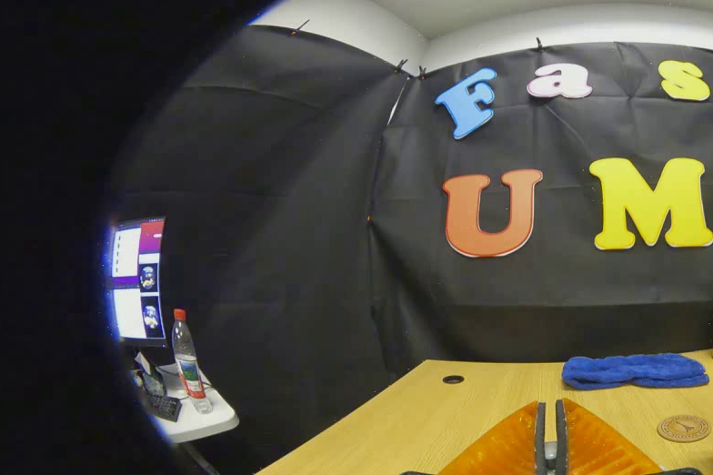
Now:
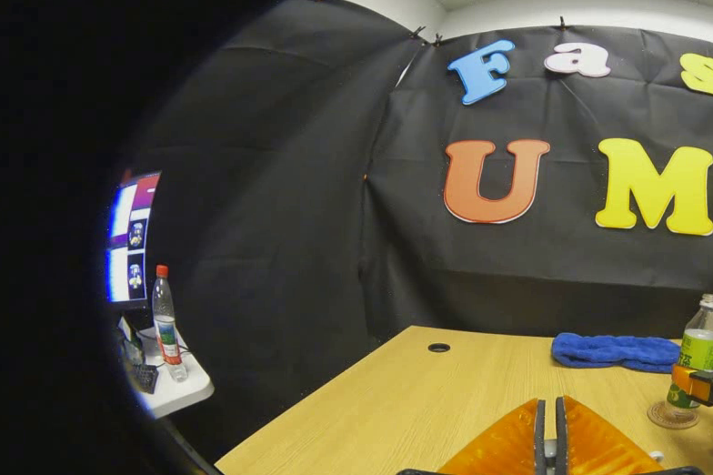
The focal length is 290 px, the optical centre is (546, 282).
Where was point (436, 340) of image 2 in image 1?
[450, 372]
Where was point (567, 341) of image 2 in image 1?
[577, 365]
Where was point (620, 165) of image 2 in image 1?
[613, 185]
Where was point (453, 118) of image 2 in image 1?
[446, 154]
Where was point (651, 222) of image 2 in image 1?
[650, 239]
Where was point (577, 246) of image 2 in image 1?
[579, 271]
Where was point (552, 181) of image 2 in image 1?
[548, 209]
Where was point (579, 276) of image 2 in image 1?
[585, 299]
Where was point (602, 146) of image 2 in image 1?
[593, 168]
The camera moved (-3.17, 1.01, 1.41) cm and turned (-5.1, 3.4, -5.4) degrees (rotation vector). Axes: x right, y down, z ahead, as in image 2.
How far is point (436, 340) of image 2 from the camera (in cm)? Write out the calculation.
Match in image 1: (450, 372)
Lens distortion: too large to triangulate
Depth by eye ≈ 66.4 cm
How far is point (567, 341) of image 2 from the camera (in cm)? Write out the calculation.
Match in image 1: (577, 365)
Lens distortion: too large to triangulate
Depth by eye ≈ 64.5 cm
